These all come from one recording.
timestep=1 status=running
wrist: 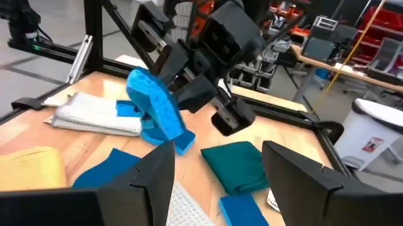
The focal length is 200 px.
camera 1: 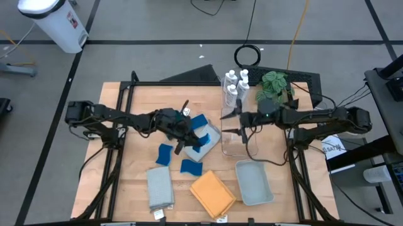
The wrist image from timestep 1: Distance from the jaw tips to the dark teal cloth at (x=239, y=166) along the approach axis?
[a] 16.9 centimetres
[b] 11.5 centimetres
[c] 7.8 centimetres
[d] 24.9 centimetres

d

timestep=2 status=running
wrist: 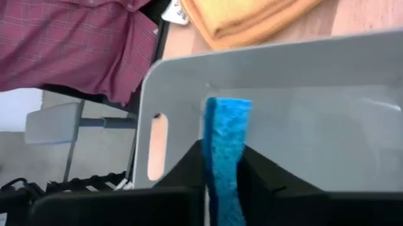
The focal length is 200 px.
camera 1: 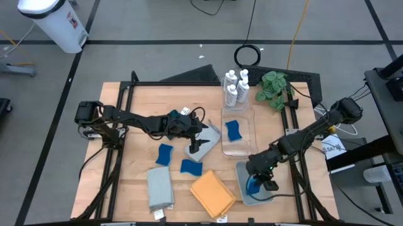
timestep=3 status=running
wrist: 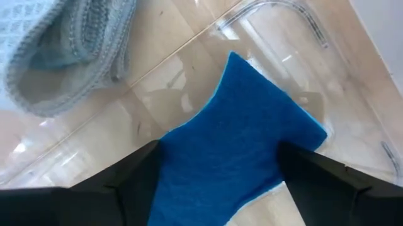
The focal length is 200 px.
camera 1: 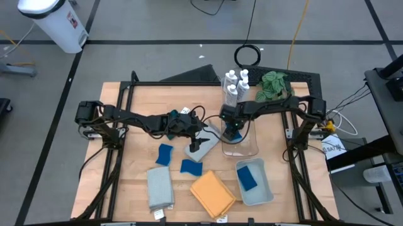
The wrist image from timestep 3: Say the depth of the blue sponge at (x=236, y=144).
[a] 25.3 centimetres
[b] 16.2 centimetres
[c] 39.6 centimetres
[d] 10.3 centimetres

d

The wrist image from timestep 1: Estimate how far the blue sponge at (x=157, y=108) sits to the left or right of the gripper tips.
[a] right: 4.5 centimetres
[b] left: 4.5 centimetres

b

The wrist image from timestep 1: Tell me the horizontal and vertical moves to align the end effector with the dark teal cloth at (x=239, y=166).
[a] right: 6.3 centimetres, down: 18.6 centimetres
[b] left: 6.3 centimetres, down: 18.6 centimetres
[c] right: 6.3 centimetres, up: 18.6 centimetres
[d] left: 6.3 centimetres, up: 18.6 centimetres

a

